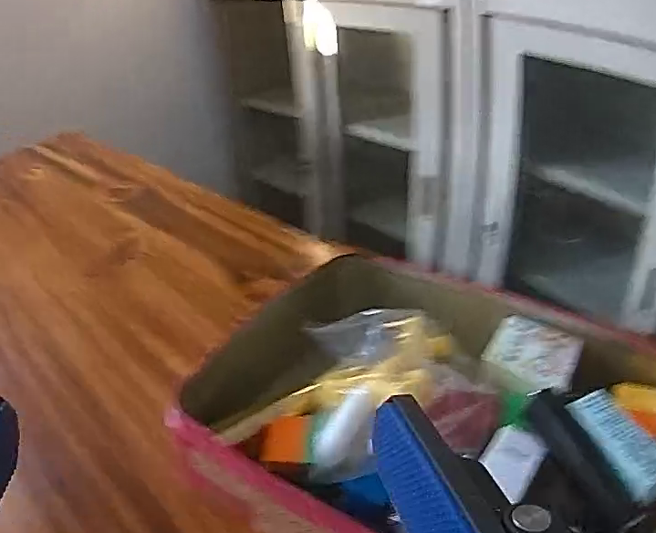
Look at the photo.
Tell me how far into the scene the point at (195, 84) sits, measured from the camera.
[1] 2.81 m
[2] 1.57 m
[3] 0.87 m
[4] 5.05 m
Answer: 2
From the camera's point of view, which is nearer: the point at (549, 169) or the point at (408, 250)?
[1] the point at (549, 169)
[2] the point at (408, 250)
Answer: 1
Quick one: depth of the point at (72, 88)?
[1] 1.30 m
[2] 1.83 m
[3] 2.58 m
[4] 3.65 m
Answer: 1
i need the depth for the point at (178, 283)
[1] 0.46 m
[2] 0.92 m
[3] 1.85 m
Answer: 1
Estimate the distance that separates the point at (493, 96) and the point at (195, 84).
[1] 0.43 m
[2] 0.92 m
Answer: 2
